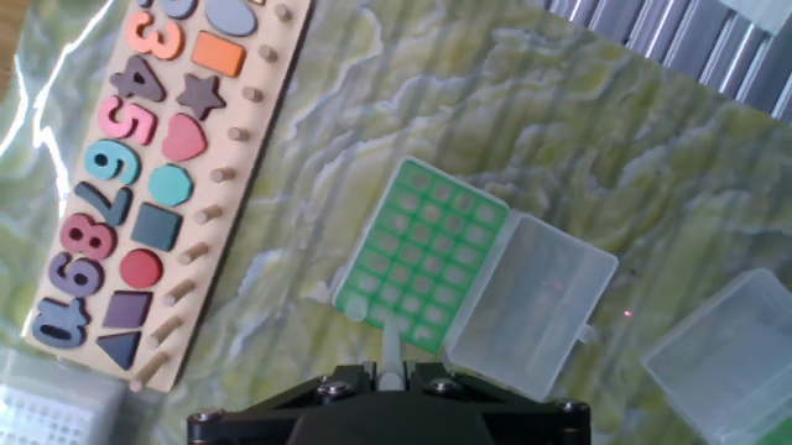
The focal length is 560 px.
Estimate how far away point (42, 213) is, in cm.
52.1
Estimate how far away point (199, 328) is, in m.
0.544
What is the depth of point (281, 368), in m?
0.552
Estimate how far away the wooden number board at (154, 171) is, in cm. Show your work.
True size ~ 14.4 cm
Opposite edges: (83, 148), (241, 201)
Size in the image = sqrt((241 - 83)**2 + (201 - 148)**2) = 167 px
Depth = focal length * true size / size in the image = 560 * 14.4 / 167 = 48.3 cm
